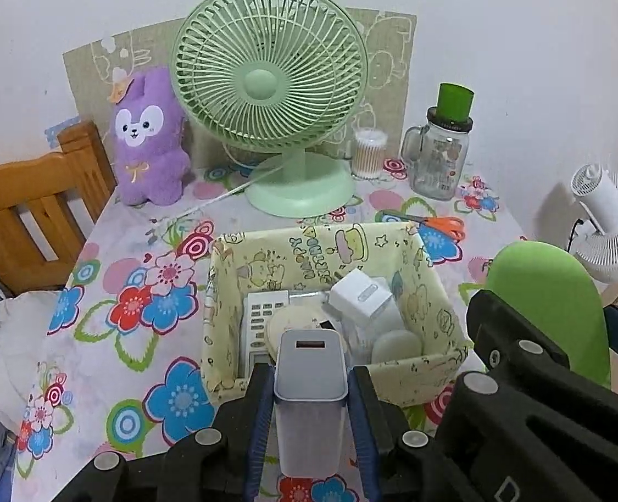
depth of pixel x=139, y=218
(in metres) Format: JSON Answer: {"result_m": 0.500}
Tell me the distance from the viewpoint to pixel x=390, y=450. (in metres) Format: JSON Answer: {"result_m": 0.070}
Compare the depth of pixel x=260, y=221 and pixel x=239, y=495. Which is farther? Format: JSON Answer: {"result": "pixel x=260, y=221"}
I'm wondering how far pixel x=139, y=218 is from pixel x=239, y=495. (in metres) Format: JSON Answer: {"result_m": 0.522}
